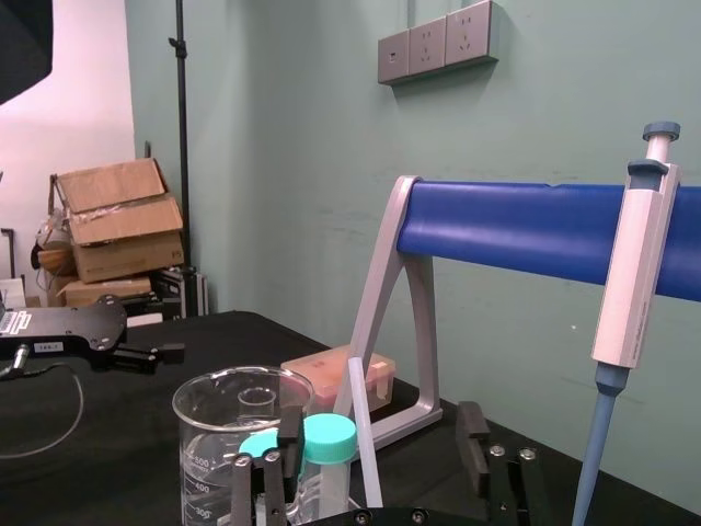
Q: Point to a teal-capped tube. It may not be in the frame, in which case answer "missing".
A: x=326, y=449
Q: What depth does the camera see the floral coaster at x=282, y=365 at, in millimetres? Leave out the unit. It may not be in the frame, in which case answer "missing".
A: missing
Q: In terms of depth, which comes first from the camera: the spot at x=113, y=91 or the spot at x=620, y=370?
A: spot at x=620, y=370
Q: What depth does the camera see the spot at x=435, y=199 at, in millimetres? Leave out the unit.
A: 383
